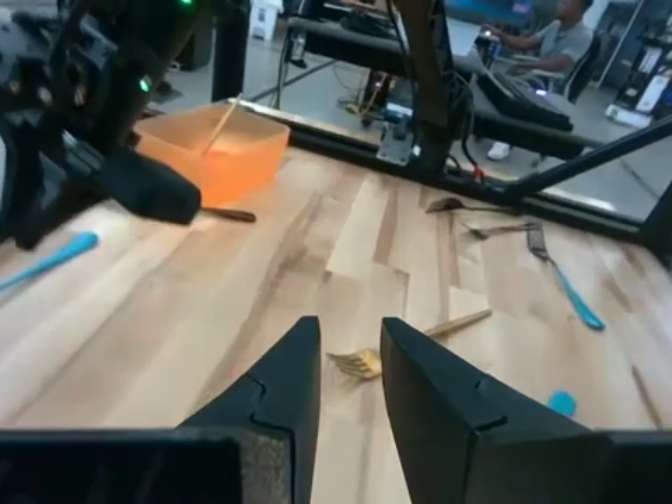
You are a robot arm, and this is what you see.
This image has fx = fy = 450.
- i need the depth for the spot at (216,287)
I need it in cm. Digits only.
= 40.2
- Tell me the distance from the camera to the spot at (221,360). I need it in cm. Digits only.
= 33.3
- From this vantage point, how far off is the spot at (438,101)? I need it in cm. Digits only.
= 64.6
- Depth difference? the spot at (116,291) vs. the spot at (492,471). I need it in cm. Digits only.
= 31.2
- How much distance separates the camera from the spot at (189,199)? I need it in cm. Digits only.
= 27.6
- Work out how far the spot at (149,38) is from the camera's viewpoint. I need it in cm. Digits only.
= 26.5
